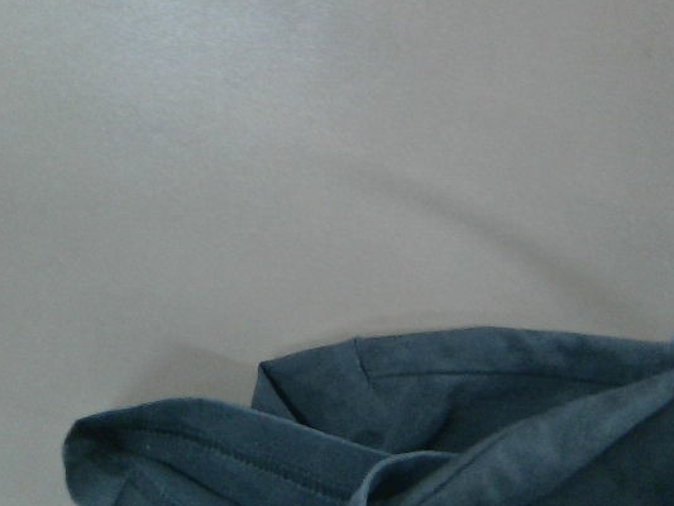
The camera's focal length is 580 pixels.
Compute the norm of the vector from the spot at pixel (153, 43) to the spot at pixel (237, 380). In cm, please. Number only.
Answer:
13.2
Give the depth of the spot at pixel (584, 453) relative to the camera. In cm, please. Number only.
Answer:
20.2
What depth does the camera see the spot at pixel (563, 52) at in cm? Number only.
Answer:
20.1
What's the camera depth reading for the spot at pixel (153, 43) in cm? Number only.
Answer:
22.1
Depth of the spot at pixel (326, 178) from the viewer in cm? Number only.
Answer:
21.5
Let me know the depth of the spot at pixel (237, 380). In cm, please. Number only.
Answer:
22.2
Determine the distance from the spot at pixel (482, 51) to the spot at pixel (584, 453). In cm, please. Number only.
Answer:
14.4
